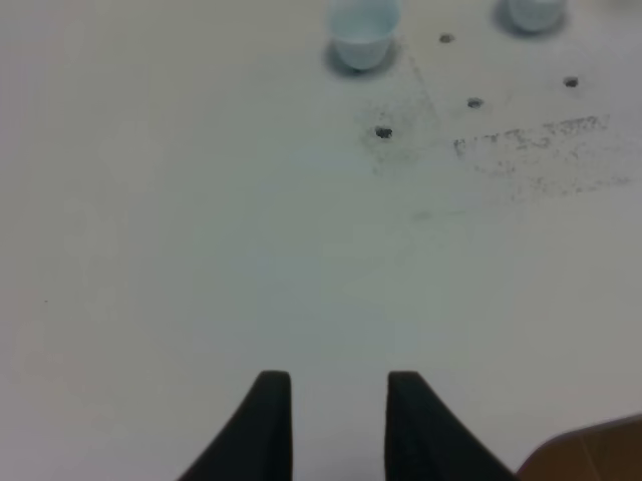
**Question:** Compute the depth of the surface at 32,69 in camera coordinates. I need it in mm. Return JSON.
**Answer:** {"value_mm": 470}

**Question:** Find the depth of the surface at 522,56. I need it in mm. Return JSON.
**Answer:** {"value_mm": 436}

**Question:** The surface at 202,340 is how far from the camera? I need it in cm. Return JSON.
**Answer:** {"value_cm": 33.0}

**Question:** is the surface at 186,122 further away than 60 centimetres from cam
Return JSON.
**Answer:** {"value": false}

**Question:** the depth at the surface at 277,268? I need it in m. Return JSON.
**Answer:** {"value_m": 0.352}

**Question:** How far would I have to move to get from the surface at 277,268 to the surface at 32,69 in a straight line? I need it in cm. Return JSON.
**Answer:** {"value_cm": 27.2}

